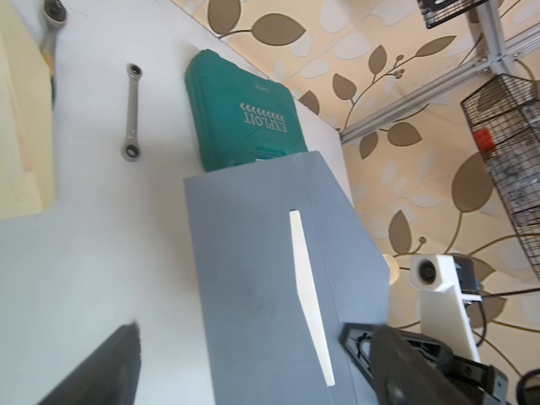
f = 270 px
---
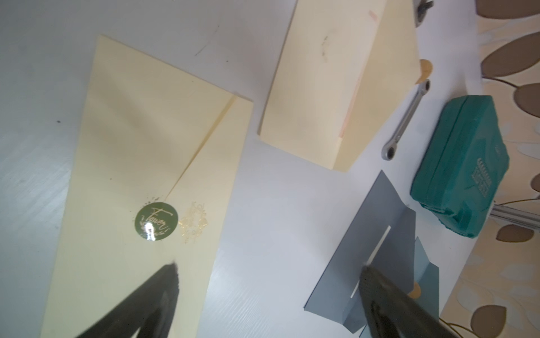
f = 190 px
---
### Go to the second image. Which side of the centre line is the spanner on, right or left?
right

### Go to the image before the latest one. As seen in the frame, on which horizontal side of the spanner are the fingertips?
right

